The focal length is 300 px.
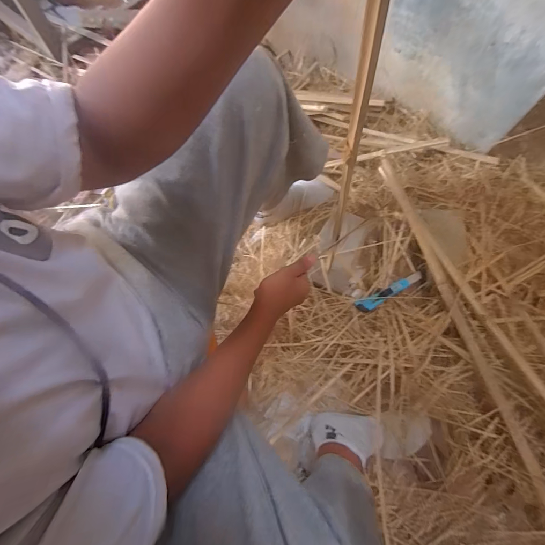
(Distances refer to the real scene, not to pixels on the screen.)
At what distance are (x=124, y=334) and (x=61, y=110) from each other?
0.666 feet

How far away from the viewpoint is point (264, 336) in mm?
440

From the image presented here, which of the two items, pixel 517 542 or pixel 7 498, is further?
pixel 517 542

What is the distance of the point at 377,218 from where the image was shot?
797 millimetres

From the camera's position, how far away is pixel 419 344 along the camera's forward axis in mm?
661

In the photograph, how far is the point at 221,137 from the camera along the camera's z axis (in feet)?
1.225

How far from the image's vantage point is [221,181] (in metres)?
0.385

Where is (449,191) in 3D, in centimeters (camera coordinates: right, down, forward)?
(46.1, -21.2, 79.2)

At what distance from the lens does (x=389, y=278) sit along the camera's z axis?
0.746 meters

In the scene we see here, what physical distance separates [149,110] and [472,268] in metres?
0.761

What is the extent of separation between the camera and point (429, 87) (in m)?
0.795

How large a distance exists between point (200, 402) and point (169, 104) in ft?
1.031

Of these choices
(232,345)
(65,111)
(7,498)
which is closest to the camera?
(7,498)

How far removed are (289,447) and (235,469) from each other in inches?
14.34

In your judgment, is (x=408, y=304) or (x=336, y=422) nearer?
(x=336, y=422)

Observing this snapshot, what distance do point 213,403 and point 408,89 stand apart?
3.029 feet

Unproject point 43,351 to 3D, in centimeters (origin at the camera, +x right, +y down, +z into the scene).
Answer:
(-15.2, 5.2, 20.2)

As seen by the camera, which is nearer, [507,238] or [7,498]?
[7,498]

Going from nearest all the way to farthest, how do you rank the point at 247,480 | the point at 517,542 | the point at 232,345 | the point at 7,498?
1. the point at 7,498
2. the point at 247,480
3. the point at 232,345
4. the point at 517,542

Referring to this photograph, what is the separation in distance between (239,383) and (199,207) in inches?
9.13

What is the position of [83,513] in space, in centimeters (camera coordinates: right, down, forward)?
(-11.8, 15.1, 19.0)

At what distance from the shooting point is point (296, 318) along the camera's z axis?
731 mm

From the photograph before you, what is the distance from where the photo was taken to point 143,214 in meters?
0.394
